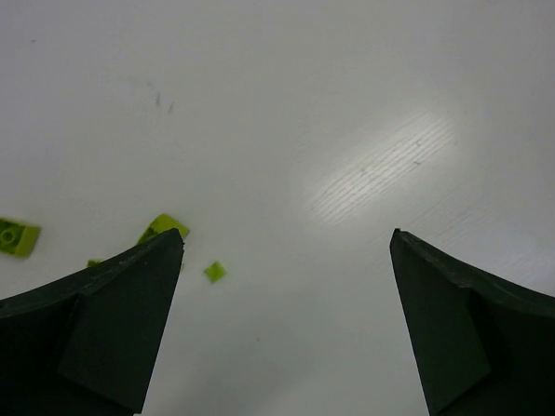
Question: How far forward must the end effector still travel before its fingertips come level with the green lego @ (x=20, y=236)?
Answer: 0.117 m

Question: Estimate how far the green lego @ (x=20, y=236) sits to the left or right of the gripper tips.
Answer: left: 0.270 m

